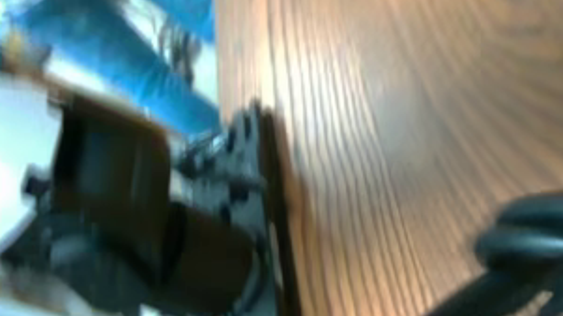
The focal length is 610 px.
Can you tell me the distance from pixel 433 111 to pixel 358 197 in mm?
71

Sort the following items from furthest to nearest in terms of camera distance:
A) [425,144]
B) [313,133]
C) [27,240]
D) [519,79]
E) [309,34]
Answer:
[309,34], [313,133], [425,144], [519,79], [27,240]

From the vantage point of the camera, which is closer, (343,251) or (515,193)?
(515,193)

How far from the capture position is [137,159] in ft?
1.001

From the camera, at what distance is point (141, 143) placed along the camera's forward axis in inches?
12.26

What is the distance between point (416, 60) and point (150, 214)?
0.679 feet

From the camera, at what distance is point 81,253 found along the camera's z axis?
0.948 feet

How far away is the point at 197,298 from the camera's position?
343 millimetres

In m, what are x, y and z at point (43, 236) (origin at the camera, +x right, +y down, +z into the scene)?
(-0.105, 0.035, 0.285)

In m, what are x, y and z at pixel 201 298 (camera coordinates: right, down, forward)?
(-0.044, 0.078, 0.345)

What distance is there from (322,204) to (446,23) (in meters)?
0.147

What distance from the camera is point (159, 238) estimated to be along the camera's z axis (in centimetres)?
30.5

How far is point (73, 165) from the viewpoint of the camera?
0.283 meters

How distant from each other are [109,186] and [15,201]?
38mm

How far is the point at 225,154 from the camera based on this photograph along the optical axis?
46.6 cm

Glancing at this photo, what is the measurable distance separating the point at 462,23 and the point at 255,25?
24.9 centimetres

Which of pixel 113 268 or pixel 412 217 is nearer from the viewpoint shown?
pixel 113 268

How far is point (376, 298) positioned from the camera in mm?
334

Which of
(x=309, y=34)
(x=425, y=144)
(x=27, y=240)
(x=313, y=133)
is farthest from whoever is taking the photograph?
(x=309, y=34)

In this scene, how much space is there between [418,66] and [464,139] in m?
0.078

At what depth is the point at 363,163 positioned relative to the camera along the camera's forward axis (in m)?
0.392

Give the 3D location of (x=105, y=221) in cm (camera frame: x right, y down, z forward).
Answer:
(-7.8, 2.9, 28.5)

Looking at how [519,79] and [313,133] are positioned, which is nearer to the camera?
[519,79]
